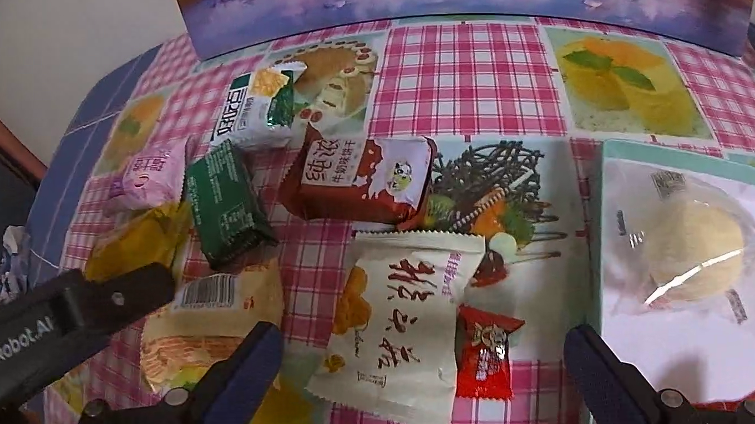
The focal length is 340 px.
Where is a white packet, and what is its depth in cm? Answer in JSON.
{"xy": [388, 363], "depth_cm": 13.5}
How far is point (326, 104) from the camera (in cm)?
23.0
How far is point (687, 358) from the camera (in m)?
0.125
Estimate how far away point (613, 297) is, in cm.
13.0
